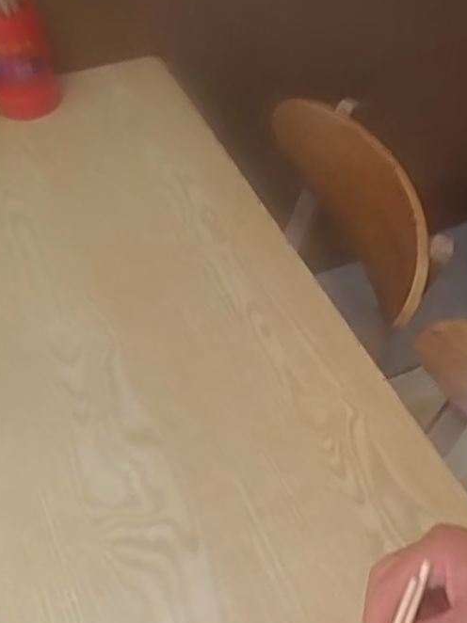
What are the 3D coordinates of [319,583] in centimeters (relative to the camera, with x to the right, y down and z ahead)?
(7.6, 23.9, 57.4)

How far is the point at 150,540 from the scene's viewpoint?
595mm

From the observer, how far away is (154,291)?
2.493 ft

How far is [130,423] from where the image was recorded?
66.4cm

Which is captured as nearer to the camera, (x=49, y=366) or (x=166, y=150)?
(x=49, y=366)

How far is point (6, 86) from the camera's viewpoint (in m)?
0.89

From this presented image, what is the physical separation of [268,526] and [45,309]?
1.136ft

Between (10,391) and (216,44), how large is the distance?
0.70 meters

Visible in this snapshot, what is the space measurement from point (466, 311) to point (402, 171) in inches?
33.21

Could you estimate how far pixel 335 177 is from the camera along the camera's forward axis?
3.329ft

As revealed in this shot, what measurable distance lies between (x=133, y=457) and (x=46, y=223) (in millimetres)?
337

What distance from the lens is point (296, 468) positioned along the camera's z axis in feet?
2.11

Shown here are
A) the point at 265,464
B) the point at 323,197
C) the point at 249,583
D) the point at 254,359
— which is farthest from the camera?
the point at 323,197

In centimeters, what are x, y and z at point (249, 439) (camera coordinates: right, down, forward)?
(1.6, 12.8, 66.0)

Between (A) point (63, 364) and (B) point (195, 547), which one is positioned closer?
(B) point (195, 547)

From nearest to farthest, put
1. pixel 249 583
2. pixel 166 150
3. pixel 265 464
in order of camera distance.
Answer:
1. pixel 249 583
2. pixel 265 464
3. pixel 166 150

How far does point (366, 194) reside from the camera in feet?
3.19

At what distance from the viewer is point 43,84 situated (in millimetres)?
908

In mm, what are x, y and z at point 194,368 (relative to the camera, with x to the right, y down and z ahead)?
(-42, 61, 706)

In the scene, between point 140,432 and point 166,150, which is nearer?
point 140,432

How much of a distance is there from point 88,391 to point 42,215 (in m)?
0.27

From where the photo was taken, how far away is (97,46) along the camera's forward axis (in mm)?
1241

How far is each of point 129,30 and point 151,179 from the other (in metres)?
0.45
